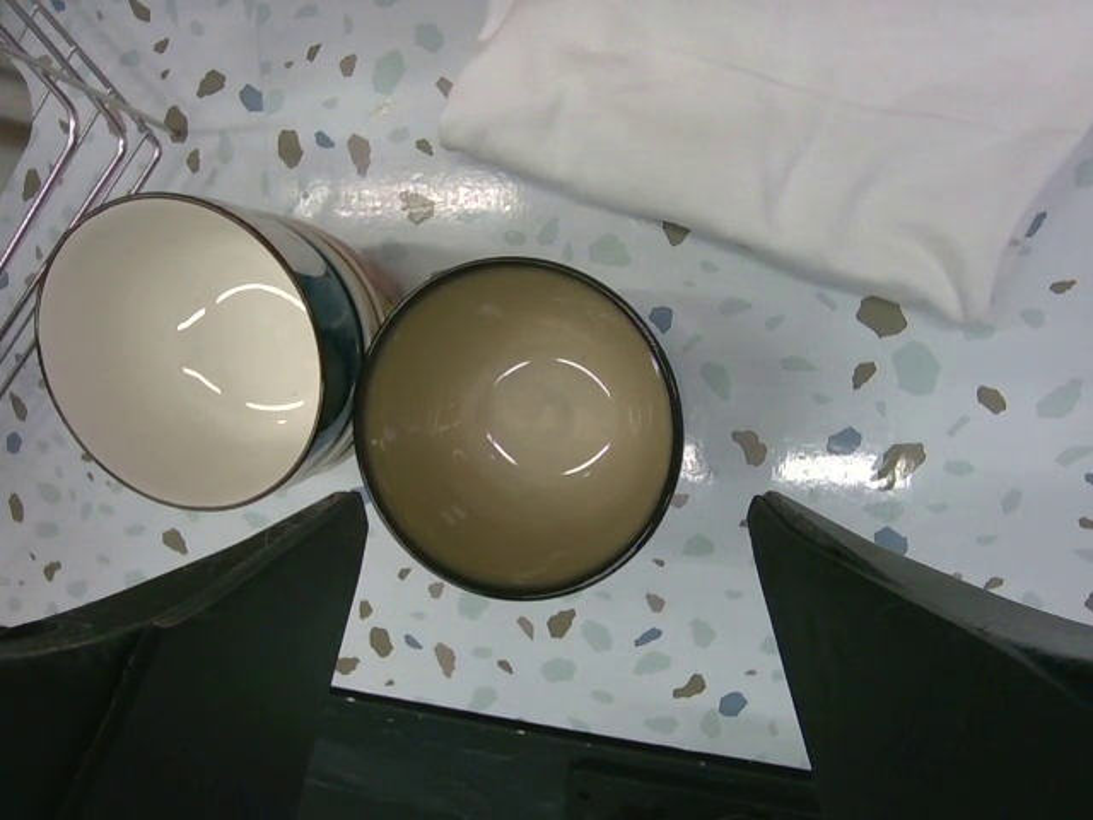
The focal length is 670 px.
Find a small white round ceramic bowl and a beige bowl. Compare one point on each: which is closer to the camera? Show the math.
Small white round ceramic bowl: at (202, 340), depth ~ 25.9 cm
Beige bowl: at (518, 436), depth ~ 29.6 cm
Comparison: 25.9 < 29.6
Closer to the camera: small white round ceramic bowl
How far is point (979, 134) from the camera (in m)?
0.248
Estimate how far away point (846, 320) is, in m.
0.293
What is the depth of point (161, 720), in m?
0.074
